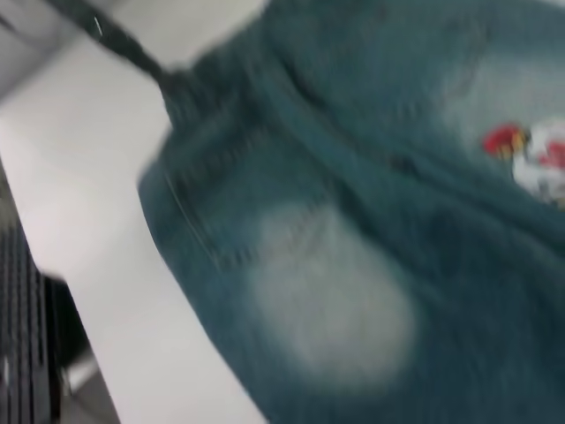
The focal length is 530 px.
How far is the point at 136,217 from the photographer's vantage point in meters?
0.49

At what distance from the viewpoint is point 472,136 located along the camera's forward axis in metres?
0.36

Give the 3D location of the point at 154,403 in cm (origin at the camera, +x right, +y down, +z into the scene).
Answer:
(-9.1, 12.9, 36.7)

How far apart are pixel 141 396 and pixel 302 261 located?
0.479ft

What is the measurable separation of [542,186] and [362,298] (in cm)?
12.6

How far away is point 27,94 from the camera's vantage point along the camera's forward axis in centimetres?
77.1

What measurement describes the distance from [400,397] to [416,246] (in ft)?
0.30

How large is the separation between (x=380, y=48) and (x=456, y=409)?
299 millimetres

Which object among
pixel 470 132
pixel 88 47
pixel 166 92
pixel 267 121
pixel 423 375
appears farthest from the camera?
pixel 88 47

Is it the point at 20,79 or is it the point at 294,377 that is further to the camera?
the point at 20,79

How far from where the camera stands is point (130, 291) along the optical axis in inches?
17.34

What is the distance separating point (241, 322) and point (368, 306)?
91 millimetres

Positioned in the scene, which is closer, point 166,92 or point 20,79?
point 166,92

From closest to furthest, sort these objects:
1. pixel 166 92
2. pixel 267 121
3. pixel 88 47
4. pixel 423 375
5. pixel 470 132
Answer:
pixel 423 375, pixel 470 132, pixel 267 121, pixel 166 92, pixel 88 47

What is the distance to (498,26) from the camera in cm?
40.4

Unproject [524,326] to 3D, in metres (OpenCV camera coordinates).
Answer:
(0.123, 0.059, 0.281)

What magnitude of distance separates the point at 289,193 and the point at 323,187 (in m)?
0.03

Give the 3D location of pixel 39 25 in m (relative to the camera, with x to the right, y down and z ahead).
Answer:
(-0.359, -0.272, 0.778)

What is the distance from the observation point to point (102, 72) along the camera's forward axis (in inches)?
27.37

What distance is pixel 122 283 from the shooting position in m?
0.45

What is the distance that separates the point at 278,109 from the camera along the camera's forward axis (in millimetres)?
461

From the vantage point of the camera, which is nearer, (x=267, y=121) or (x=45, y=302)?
(x=267, y=121)

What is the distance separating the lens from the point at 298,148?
0.43m
